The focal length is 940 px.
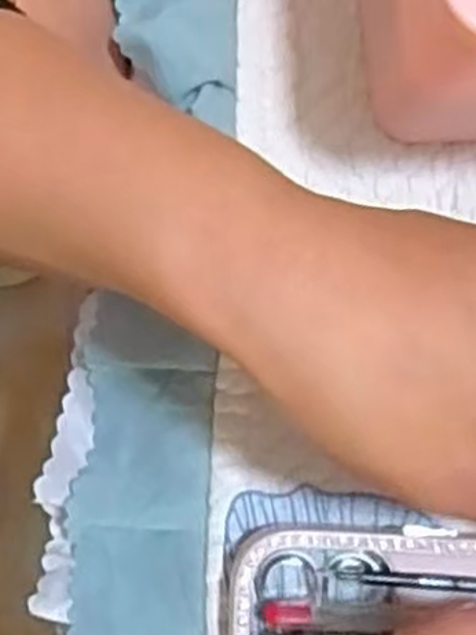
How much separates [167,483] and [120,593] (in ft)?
0.121

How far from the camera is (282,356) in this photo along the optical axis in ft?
0.709

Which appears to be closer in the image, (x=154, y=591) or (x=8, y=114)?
(x=8, y=114)

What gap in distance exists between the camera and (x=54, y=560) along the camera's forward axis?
1.054 feet

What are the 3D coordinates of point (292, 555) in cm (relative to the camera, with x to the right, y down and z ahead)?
(1.6, 7.3, 30.3)

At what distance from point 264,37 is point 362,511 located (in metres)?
0.164

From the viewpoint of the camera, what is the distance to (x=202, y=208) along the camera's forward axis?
20.9 cm

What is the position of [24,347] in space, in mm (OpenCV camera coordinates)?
(-179, 24, 777)

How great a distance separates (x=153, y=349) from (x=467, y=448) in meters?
0.117

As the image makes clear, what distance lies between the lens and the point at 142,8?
333 mm

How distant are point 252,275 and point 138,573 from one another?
0.135m

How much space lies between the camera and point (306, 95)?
12.98 inches

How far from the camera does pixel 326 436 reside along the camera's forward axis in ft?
0.736

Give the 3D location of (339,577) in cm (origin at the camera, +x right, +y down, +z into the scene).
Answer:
(3.0, 7.9, 30.3)

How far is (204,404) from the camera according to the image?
31.0 cm

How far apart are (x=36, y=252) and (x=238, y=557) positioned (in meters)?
0.125

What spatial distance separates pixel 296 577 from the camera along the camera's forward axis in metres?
0.303

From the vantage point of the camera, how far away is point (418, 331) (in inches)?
8.58

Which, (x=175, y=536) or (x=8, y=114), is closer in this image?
(x=8, y=114)
